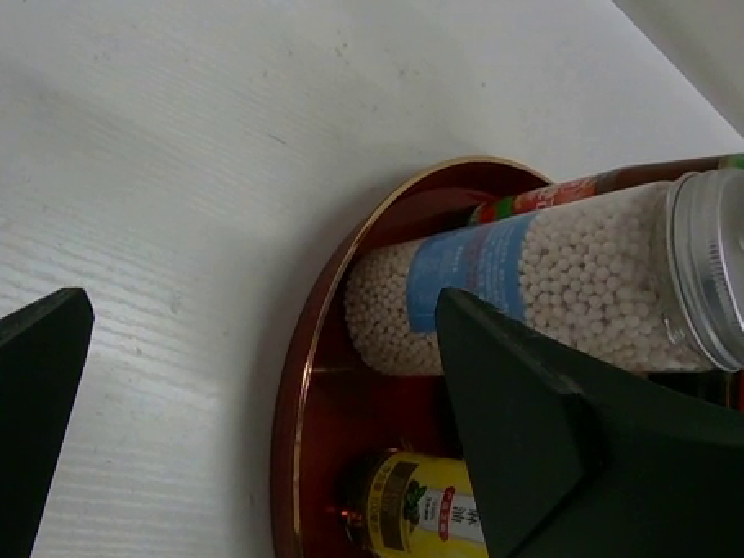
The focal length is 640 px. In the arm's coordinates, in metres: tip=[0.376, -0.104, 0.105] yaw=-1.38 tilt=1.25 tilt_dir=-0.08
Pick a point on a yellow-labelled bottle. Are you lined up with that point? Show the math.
Yellow-labelled bottle: pixel (411, 509)
Going straight down, the gripper lands at: (105, 338)
Gap right in the image ~ 0.102 m
Gap up in the image ~ -0.059 m
Image right, in the arm's axes = (cos(yaw), sin(yaw)) = (cos(-1.38), sin(-1.38)) = (0.190, -0.982)
Image up, in the arm's axes = (-sin(yaw), cos(yaw)) = (0.982, 0.190)
Move = gap right * image right + gap up * image up = 0.102 * (0.190, -0.982) + (-0.059) * (0.982, 0.190) = (-0.039, -0.111) m
New position = tip + move = (0.376, -0.104) + (-0.039, -0.111) = (0.337, -0.215) m
Distance to move = sqrt((-0.039)**2 + (-0.111)**2) = 0.118 m
Lined up (within 0.02 m)? 0.118 >= 0.02, so no
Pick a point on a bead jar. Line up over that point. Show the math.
Bead jar: pixel (664, 275)
Going straight down, the gripper lands at: (105, 338)
Gap right in the image ~ 0.100 m
Gap up in the image ~ 0.009 m
Image right, in the arm's axes = (cos(yaw), sin(yaw)) = (cos(-1.38), sin(-1.38)) = (0.190, -0.982)
Image up, in the arm's axes = (-sin(yaw), cos(yaw)) = (0.982, 0.190)
Move = gap right * image right + gap up * image up = 0.100 * (0.190, -0.982) + 0.009 * (0.982, 0.190) = (0.028, -0.096) m
New position = tip + move = (0.376, -0.104) + (0.028, -0.096) = (0.404, -0.200) m
Distance to move = sqrt(0.028**2 + (-0.096)**2) = 0.100 m
Lined up already (within 0.02 m)? 0.100 >= 0.02, so no
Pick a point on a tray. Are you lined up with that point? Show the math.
Tray: pixel (342, 411)
Going straight down, the gripper lands at: (105, 338)
Gap right in the image ~ 0.104 m
Gap up in the image ~ -0.025 m
Image right, in the arm's axes = (cos(yaw), sin(yaw)) = (cos(-1.38), sin(-1.38)) = (0.190, -0.982)
Image up, in the arm's axes = (-sin(yaw), cos(yaw)) = (0.982, 0.190)
Move = gap right * image right + gap up * image up = 0.104 * (0.190, -0.982) + (-0.025) * (0.982, 0.190) = (-0.005, -0.107) m
New position = tip + move = (0.376, -0.104) + (-0.005, -0.107) = (0.371, -0.211) m
Distance to move = sqrt((-0.005)**2 + (-0.107)**2) = 0.107 m
Lined up (within 0.02 m)? 0.107 >= 0.02, so no
